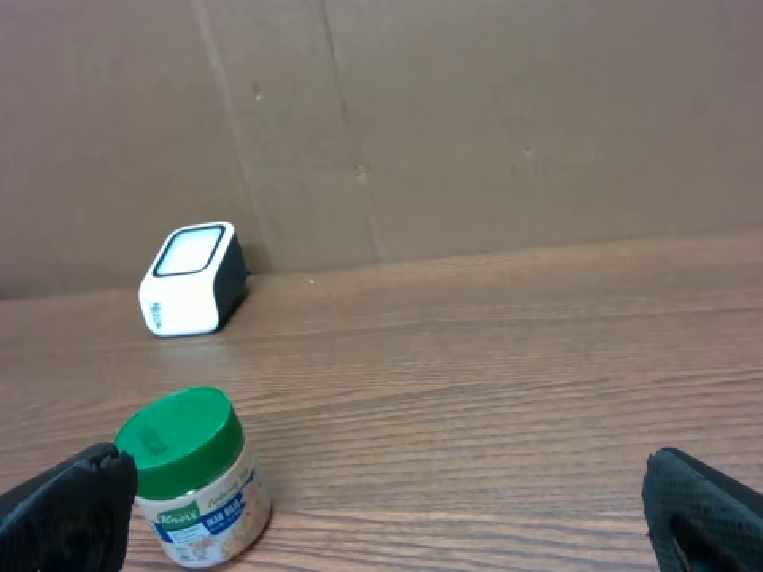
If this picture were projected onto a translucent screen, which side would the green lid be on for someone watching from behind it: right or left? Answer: Right
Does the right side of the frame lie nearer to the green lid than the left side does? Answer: No
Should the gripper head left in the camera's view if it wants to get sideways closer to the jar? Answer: Yes
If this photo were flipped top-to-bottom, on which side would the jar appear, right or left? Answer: Left
